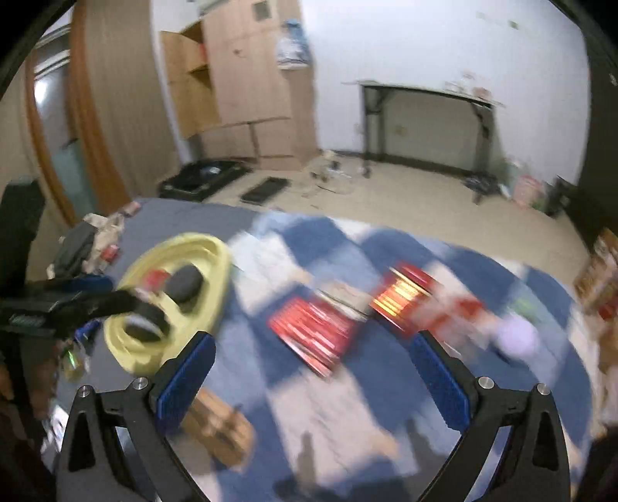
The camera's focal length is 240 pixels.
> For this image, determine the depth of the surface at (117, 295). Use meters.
0.200
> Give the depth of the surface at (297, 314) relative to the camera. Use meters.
0.304
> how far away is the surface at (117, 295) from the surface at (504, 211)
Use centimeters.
188.0
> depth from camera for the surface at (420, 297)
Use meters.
0.273
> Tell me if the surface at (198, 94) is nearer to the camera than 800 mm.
no
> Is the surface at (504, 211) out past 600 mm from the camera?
yes
